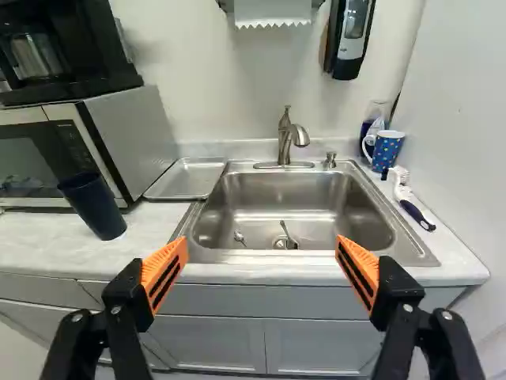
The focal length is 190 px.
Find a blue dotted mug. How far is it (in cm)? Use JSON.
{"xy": [387, 148], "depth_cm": 65.9}
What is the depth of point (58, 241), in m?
0.51
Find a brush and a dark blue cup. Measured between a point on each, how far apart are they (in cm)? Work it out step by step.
Brush: at (411, 205), depth ≈ 51.8 cm
Dark blue cup: at (93, 208), depth ≈ 43.4 cm
Gap across the image ≈ 80.8 cm
Depth gap = 51.8 − 43.4 = 8.4 cm
Total distance = √(gap across the image² + depth gap²) = √(80.8² + 8.4²) = 81.2 cm
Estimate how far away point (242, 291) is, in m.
0.43
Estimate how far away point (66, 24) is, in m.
0.43
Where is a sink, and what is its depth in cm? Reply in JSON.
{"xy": [277, 208], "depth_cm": 84.6}
